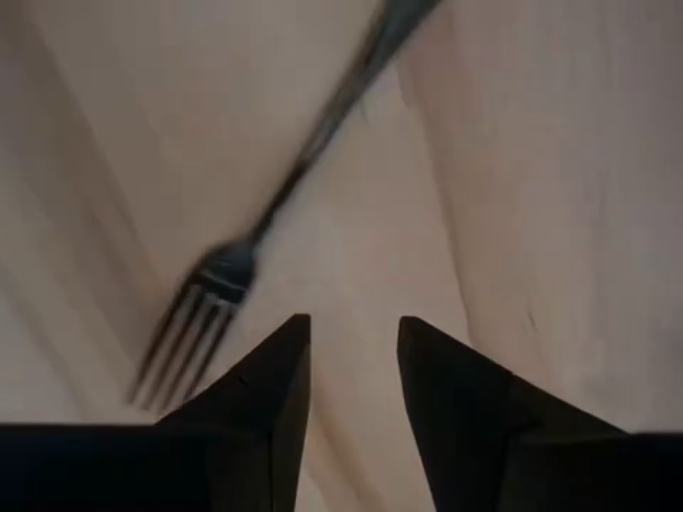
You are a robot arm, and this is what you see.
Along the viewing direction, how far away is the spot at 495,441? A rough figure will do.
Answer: 63 millimeters
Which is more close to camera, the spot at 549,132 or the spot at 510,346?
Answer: the spot at 549,132
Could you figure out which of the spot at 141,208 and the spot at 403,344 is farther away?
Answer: the spot at 141,208
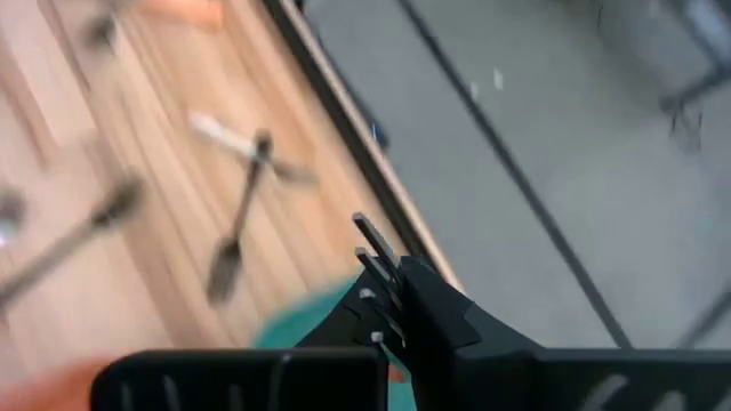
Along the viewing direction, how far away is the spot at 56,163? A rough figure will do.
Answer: 387 millimeters
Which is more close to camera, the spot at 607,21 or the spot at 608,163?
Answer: the spot at 608,163
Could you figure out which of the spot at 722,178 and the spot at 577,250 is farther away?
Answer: the spot at 722,178
